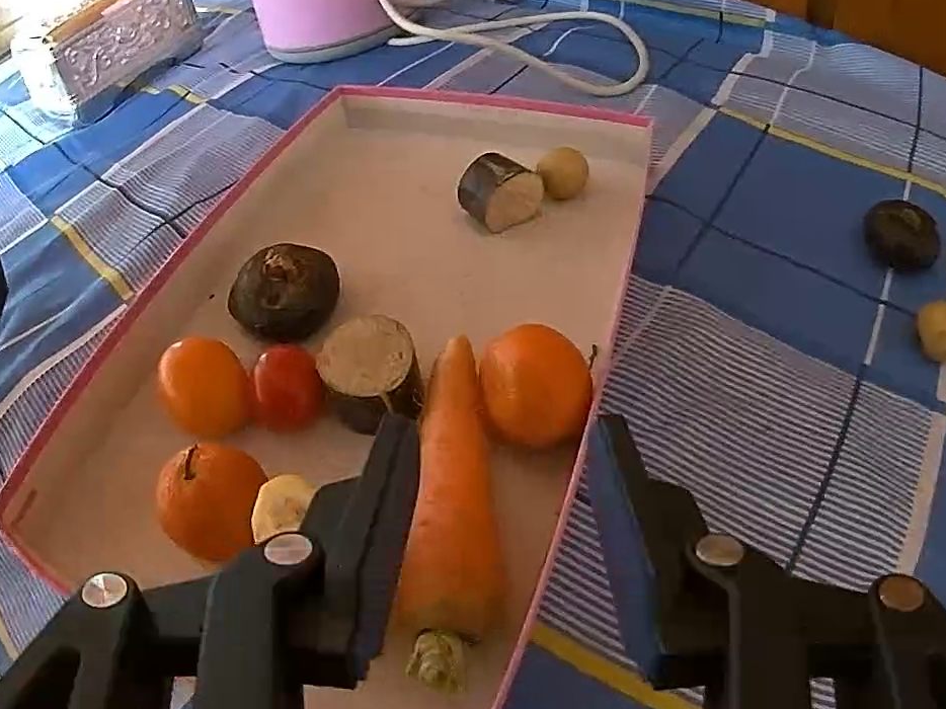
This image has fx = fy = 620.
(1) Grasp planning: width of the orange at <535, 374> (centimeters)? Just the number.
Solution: 3.5
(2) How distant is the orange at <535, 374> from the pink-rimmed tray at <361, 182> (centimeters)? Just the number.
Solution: 18.0
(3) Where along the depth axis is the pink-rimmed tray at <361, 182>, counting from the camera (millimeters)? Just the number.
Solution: 330
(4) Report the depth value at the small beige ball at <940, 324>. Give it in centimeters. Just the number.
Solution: 21.9
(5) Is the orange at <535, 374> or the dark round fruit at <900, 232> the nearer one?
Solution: orange
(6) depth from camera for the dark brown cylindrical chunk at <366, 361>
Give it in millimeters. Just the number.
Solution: 207
